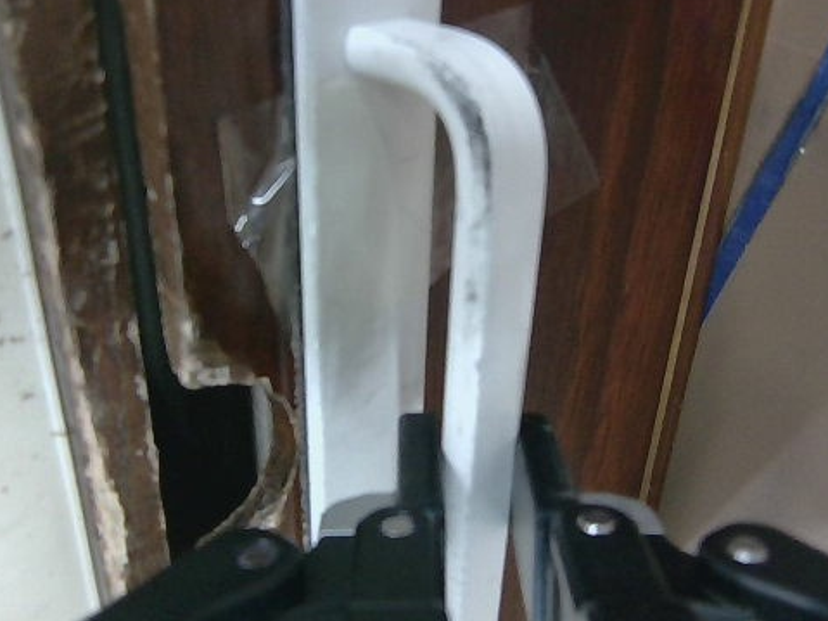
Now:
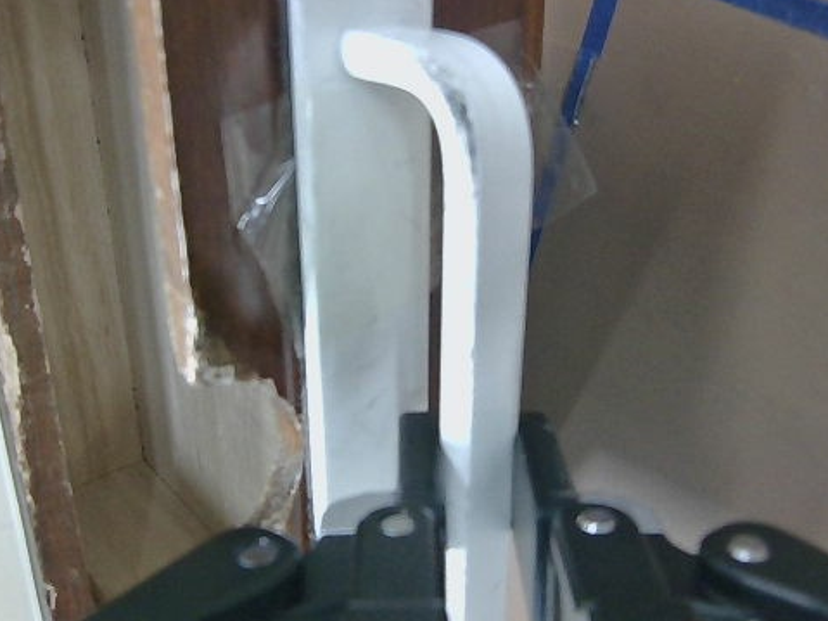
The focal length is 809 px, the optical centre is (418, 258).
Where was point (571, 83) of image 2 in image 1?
[801, 100]
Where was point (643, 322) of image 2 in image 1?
out of view
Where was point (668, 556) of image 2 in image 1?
on the gripper
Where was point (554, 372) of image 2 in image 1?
[721, 437]
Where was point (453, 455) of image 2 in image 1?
moved
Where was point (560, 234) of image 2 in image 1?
[756, 281]
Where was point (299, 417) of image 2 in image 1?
moved
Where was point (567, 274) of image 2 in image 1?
[759, 329]
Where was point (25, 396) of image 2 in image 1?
[132, 563]
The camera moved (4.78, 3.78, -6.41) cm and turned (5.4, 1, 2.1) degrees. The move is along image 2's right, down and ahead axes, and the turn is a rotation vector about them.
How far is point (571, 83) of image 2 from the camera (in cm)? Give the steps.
Same point in image 1: (801, 100)
Lens distortion: small
With the camera's turn undone = (801, 100) rotated by (-5.4, -1, -2.1) degrees = (774, 166)
Shift in x = 774 - 571 = 203 px
Pixels from centre = 774 - 418 = 356 px
Depth = (focal length * move right - pixels from centre * move ahead) / shift = (809 * 4.78 - 356 * (-6.41)) / 203 = (3867.02 - (-2281.96)) / 203 = 6148.98 / 203 = 30.3 cm
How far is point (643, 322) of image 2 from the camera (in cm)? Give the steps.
Same point in image 1: out of view, so can't triangulate
Estimated depth ~ 30.6 cm
